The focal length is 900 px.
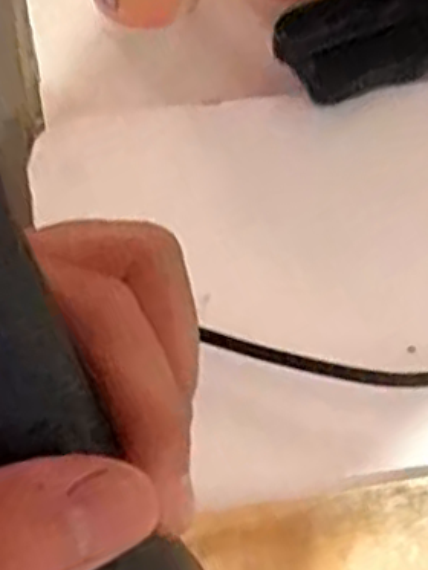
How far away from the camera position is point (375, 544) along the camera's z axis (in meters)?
0.319

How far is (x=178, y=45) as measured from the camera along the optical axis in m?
0.443

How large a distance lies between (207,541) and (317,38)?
242 millimetres

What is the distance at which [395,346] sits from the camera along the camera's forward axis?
1.215 feet

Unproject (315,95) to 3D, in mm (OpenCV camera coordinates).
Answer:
(47, -89, 427)

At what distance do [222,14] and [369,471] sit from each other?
9.22 inches

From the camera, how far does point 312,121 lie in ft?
1.378

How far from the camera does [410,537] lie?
12.72 inches

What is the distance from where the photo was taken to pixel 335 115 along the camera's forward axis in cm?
42.3

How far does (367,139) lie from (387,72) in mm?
37

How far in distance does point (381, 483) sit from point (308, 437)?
0.101 feet

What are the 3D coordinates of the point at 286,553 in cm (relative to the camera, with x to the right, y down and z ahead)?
(2.5, 9.4, 31.3)

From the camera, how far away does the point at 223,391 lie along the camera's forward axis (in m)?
0.334

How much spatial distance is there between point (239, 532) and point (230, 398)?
0.049 metres

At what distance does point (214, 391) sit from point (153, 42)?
198 millimetres

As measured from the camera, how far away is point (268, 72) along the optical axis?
43.2cm

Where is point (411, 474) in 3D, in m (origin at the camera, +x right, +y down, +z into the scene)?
(0.073, 0.070, 0.337)

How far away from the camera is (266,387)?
1.121ft
